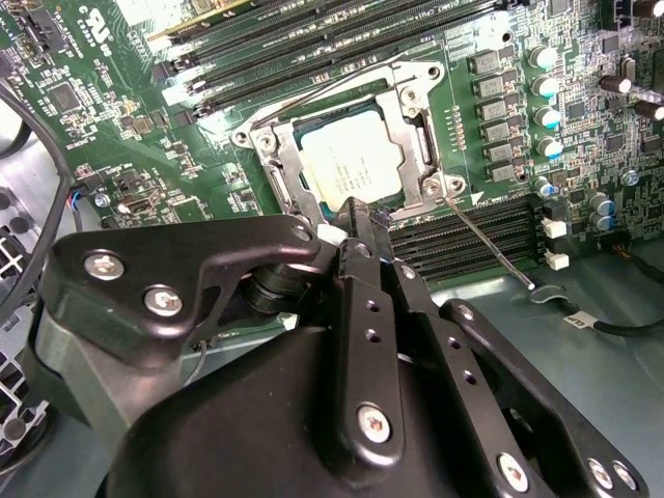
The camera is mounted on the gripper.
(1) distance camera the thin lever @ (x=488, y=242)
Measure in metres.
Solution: 0.218 m
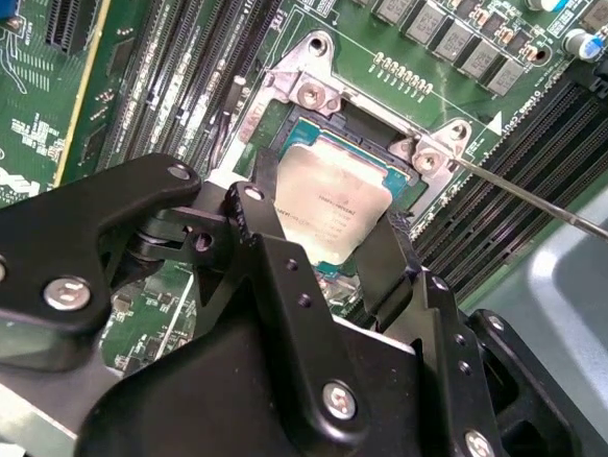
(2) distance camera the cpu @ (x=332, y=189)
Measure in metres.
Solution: 0.144 m
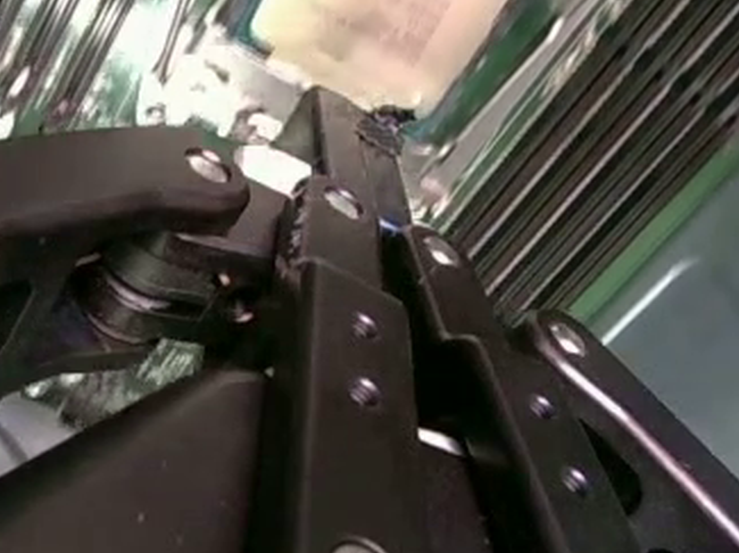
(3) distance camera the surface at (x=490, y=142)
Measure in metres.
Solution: 0.202 m
